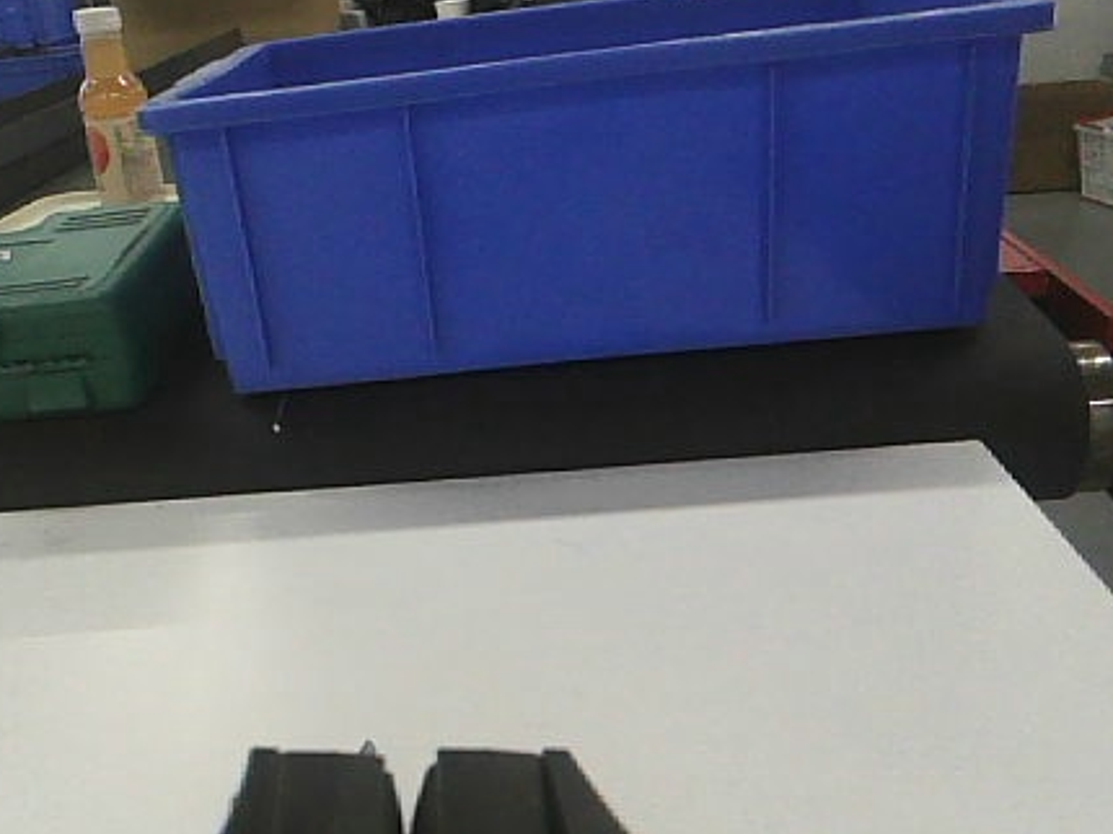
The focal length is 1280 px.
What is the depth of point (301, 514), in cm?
70.2
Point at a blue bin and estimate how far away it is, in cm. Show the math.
Location: (764, 159)
Opposite edges: (188, 215), (1011, 138)
Apparent span = √((1011 − 188)² + (215 − 138)²) = 827 px
Actual span ≈ 44.0 cm
Distance = focal length × actual span / apparent span = 1280 × 44.0 / 827 = 68.1 cm
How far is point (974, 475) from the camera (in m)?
0.644
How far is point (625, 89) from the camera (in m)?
0.667
